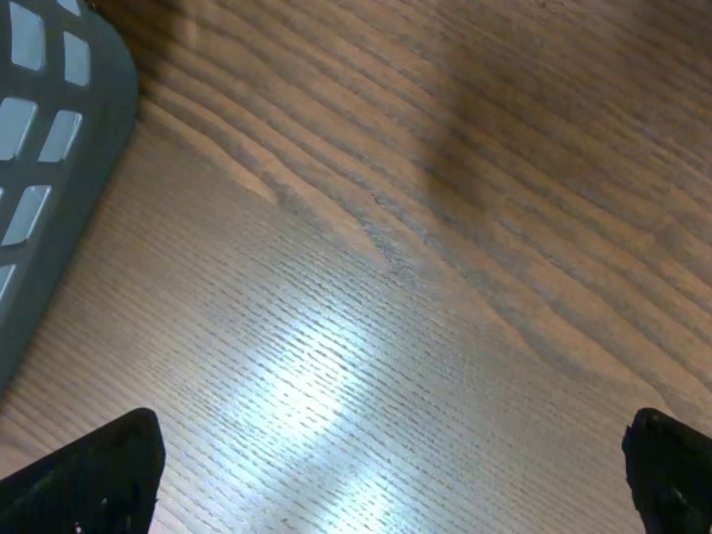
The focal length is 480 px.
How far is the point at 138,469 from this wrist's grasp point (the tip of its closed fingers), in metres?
0.05

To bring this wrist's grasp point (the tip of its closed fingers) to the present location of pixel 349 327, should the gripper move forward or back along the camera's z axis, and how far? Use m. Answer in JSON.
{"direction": "forward", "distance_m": 0.131}

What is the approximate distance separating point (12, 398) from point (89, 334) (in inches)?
2.43

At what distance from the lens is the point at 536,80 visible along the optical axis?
0.20m

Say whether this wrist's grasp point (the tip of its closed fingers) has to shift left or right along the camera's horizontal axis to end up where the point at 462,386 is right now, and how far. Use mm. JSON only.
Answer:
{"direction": "right", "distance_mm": 43}

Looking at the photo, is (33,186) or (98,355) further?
(98,355)

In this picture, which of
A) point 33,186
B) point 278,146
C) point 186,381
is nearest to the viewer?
point 33,186

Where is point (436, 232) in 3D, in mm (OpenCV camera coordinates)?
(36, -16, 213)

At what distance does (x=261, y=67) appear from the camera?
0.720 feet

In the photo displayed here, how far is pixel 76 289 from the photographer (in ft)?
0.83

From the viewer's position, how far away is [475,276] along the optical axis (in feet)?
0.69

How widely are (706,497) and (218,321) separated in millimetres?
210

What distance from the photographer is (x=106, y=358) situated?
25.5 cm

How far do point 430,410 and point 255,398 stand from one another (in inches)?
3.38

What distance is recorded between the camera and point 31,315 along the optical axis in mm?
248

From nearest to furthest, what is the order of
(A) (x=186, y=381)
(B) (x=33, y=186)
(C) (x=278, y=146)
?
(B) (x=33, y=186), (C) (x=278, y=146), (A) (x=186, y=381)

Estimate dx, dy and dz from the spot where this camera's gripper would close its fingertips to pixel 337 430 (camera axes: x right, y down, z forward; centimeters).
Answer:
(-1.4, 4.5, 13.9)

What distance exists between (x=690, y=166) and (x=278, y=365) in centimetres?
20.2

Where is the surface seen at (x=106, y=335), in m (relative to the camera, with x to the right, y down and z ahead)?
(-0.127, 0.035, 0.253)

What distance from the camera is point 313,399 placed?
0.23m

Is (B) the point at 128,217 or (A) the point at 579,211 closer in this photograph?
(A) the point at 579,211

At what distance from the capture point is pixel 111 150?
229 mm

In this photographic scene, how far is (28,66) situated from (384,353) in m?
0.17

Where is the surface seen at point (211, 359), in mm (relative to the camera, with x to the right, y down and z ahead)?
(-71, 46, 243)

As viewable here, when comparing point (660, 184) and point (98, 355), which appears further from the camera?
point (98, 355)

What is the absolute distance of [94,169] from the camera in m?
0.22

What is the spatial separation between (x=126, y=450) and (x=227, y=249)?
151mm
